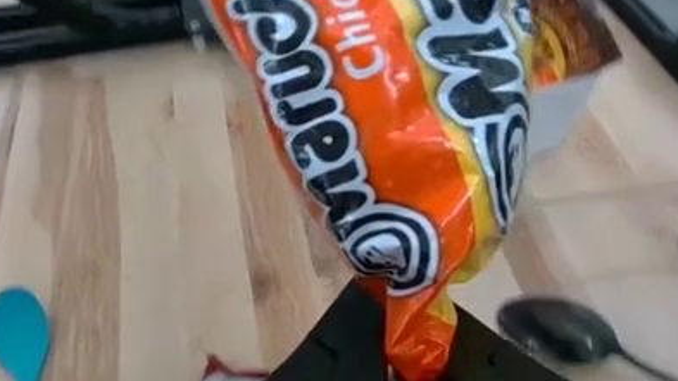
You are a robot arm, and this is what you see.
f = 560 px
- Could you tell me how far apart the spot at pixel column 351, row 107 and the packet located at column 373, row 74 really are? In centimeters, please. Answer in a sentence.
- The distance from the spot at pixel column 351, row 107 to the packet located at column 373, row 74 is 0.6 cm.
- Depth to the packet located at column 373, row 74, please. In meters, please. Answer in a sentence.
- Looking through the camera, the packet located at column 373, row 74 is about 0.084 m away.
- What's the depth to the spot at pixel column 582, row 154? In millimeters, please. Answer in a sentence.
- The spot at pixel column 582, row 154 lies at roughly 458 mm from the camera.
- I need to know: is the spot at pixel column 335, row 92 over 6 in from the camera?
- no
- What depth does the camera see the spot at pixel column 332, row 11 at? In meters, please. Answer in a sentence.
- From the lens, the spot at pixel column 332, row 11 is about 0.087 m away.
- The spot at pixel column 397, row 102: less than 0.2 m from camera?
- yes
